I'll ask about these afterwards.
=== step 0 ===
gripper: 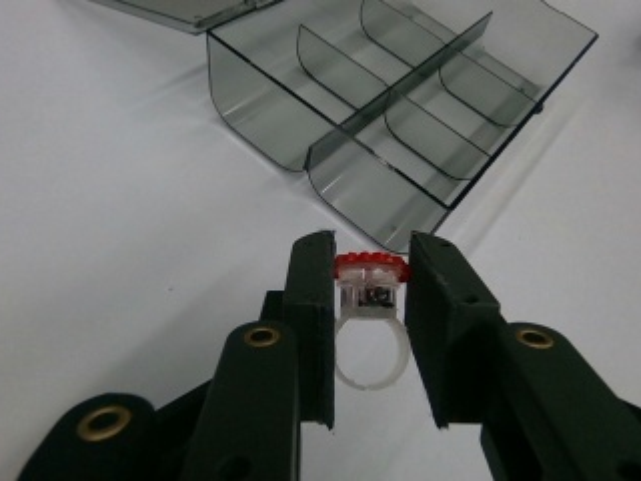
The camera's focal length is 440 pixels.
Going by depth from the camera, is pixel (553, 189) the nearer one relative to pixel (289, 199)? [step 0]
no

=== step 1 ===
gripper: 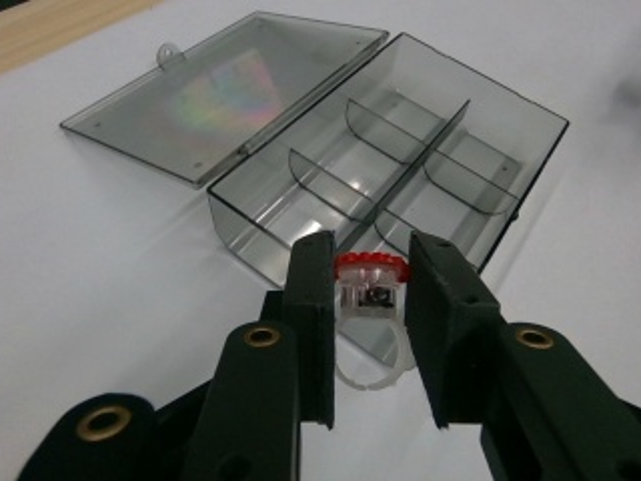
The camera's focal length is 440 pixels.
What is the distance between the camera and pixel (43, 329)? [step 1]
roughly 8.0 inches

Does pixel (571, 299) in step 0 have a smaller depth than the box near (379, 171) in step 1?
yes

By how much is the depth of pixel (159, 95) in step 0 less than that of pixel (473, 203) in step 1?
2.1 inches

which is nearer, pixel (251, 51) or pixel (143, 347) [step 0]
pixel (143, 347)

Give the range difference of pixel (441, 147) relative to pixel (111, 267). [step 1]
roughly 2.8 inches

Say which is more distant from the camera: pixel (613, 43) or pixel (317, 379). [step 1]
pixel (613, 43)

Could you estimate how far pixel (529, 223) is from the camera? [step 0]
roughly 8.7 inches

